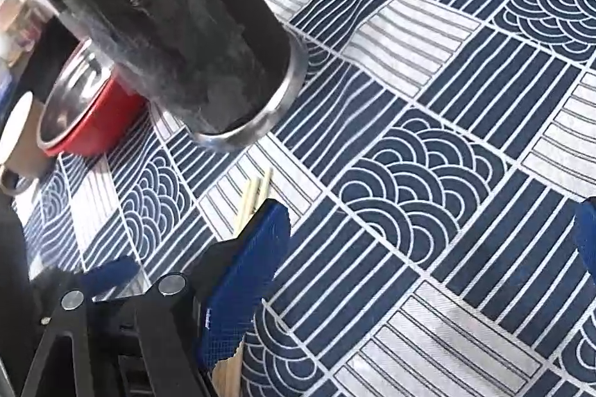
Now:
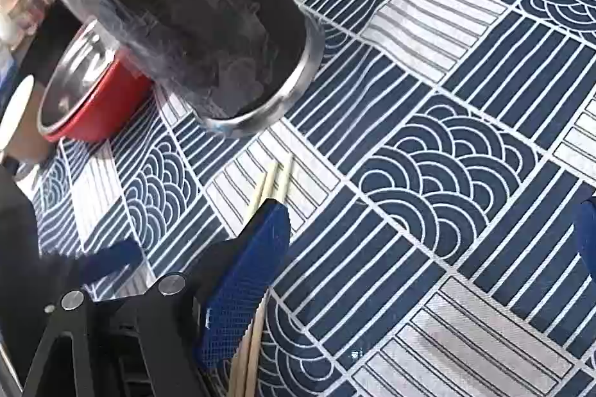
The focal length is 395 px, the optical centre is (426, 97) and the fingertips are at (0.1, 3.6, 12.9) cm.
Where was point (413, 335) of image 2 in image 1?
[389, 336]
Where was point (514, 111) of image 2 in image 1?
[484, 123]
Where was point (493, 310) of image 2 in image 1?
[464, 312]
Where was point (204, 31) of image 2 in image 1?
[193, 52]
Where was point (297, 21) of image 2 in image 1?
[281, 40]
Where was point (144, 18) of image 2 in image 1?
[136, 40]
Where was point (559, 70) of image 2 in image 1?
[529, 82]
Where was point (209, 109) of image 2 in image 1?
[200, 125]
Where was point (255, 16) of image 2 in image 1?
[240, 37]
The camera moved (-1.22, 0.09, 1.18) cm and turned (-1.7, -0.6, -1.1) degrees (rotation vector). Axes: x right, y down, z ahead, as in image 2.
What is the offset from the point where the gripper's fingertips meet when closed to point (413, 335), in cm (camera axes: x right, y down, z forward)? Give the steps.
In image 1: (389, 336)
Lens distortion: too large to triangulate
Depth by eye ≈ 15.8 cm
Right of the camera ≈ -0.6 cm
Down from the camera ≈ 11.0 cm
Offset = (right, down, depth) − fingertips = (-0.6, 11.0, 15.8) − (0.1, 3.6, 12.9) = (-0.7, 7.4, 2.9) cm
Is that point where the fingertips would close? no
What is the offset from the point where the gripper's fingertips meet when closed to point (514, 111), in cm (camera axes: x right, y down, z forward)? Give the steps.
In image 1: (484, 123)
Lens distortion: small
With the camera's turn undone = (484, 123) rotated by (1.7, 0.6, 1.1) degrees = (488, 112)
Parallax in x = 488 − 514 = -26 px
Pixels from centre = 488 − 426 = 62 px
Depth = (focal length × move right − pixels from centre × move ahead) ÷ parallax = (395 × (-1.22) − 62 × 1.18) ÷ (-26) = (-481.9 − 73.16) ÷ (-26) = -555.06 ÷ (-26) = 21.3 cm
Right of the camera = (x − centre x) × depth ÷ focal length = (514 − 426) × 21.3 ÷ 395 = 4.7 cm
Down from the camera = (y − centre y) × depth ÷ focal length = (111 − 97) × 21.3 ÷ 395 = 0.8 cm
Offset = (right, down, depth) − fingertips = (4.7, 0.8, 21.3) − (0.1, 3.6, 12.9) = (4.6, -2.8, 8.4) cm
Is that point where the fingertips would close? no
